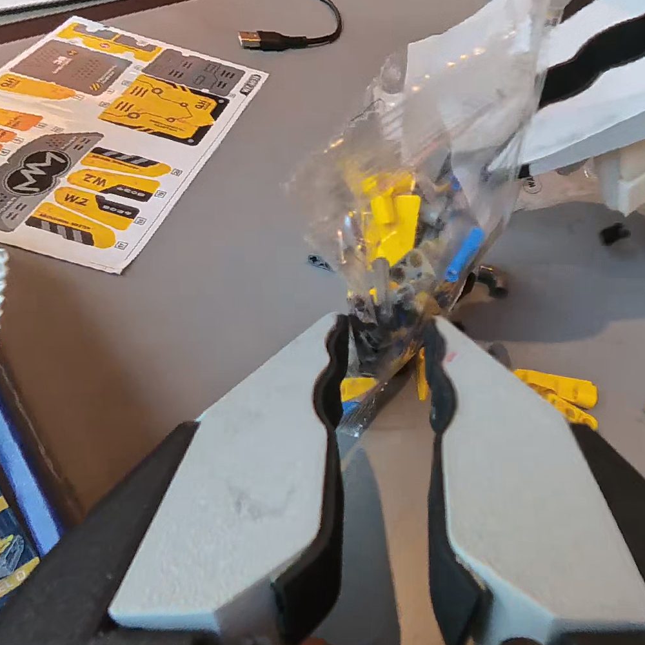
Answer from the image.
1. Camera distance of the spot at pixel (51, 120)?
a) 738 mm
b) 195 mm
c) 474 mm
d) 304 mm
d
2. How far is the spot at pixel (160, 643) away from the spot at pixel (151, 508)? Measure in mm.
22 mm
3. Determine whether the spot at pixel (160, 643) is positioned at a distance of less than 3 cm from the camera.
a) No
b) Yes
a
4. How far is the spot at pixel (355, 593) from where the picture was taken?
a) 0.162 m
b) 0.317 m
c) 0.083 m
a
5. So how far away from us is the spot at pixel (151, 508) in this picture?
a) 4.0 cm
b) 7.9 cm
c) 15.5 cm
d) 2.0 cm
b
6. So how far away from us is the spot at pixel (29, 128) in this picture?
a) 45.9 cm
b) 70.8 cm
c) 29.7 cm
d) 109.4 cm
c
